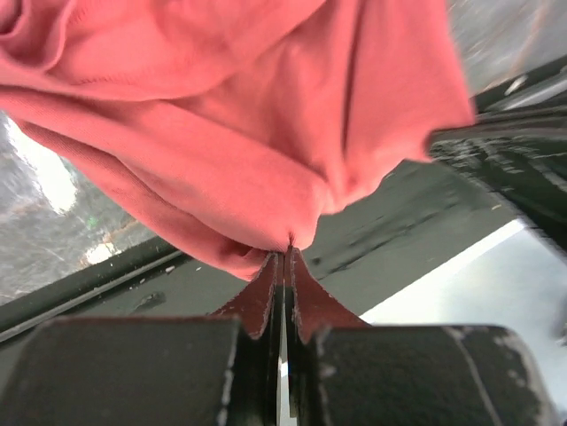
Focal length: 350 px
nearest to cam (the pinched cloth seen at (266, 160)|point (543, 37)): pinched cloth seen at (266, 160)
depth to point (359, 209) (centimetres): 26.6
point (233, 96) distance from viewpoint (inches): 7.8
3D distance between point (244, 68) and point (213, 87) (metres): 0.021
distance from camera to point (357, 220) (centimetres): 26.8
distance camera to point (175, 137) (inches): 6.9
